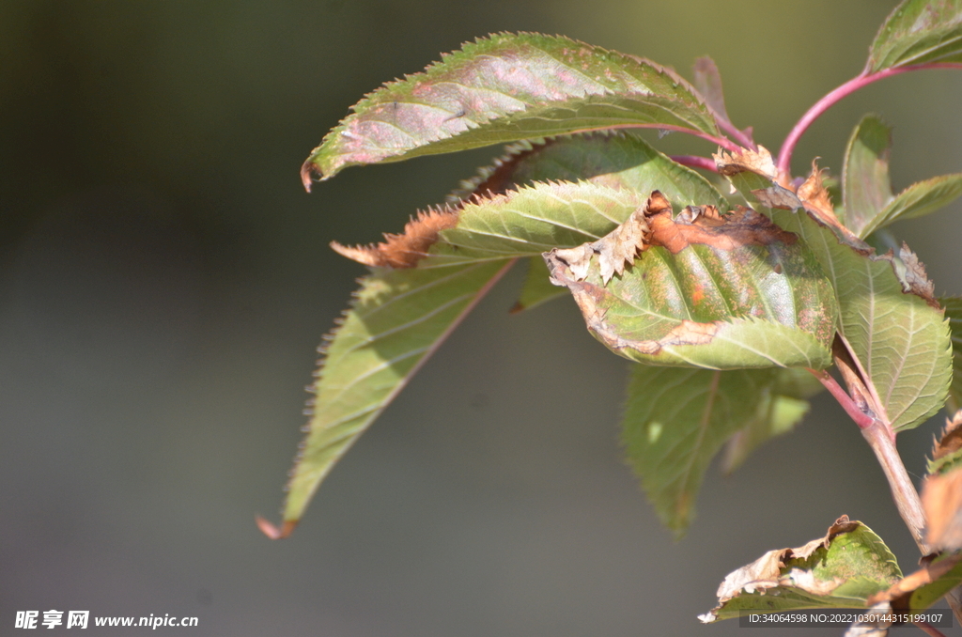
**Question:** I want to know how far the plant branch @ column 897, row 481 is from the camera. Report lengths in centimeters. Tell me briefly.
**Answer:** Roughly 12.7 cm from the viewpoint.

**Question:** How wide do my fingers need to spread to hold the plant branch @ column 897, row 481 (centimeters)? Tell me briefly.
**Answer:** I'd put it at 0.3 cm.

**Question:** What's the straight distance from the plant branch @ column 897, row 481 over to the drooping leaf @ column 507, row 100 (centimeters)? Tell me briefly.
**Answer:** ~8.8 cm

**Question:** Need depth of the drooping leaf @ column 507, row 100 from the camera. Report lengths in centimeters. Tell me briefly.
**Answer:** I'd estimate 13.7 cm.

